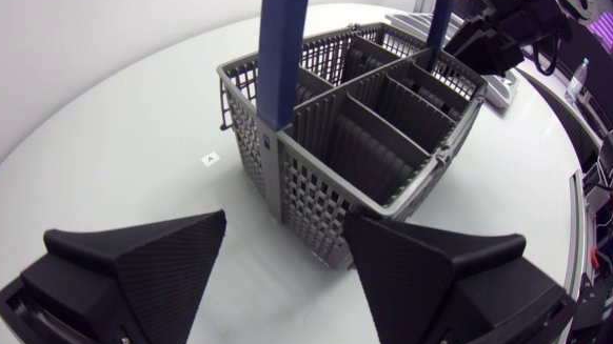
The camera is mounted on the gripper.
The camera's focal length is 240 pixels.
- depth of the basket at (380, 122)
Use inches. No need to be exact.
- About 6 in
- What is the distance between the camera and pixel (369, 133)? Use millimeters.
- About 162 mm
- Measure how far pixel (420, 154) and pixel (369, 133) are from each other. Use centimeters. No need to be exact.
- About 4 cm
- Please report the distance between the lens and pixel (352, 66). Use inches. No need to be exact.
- About 9 in
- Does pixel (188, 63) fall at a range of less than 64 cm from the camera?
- Yes
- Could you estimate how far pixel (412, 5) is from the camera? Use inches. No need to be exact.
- About 43 in
